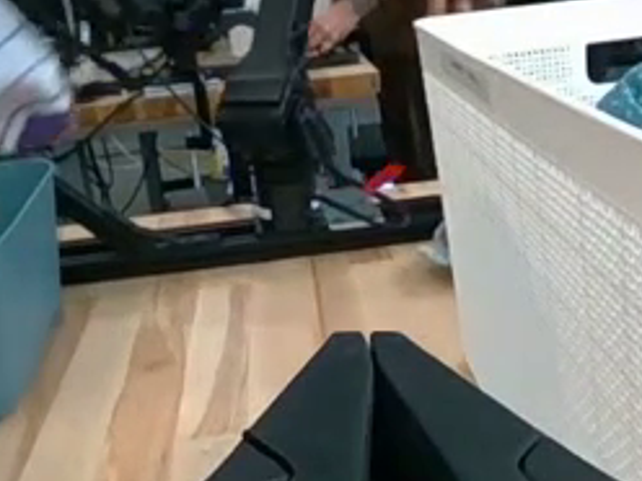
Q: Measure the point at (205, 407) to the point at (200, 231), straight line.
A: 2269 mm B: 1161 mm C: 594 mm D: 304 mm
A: D: 304 mm
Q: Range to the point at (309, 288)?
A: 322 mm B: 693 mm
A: B: 693 mm
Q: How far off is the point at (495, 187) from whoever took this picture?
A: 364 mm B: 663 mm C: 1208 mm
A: A: 364 mm
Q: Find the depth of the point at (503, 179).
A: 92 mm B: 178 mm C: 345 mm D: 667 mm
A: C: 345 mm
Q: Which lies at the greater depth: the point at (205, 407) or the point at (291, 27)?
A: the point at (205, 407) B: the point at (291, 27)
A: B: the point at (291, 27)
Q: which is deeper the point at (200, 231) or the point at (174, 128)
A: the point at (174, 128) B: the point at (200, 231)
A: A: the point at (174, 128)
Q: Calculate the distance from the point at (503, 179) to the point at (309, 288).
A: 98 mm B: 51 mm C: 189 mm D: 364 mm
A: D: 364 mm
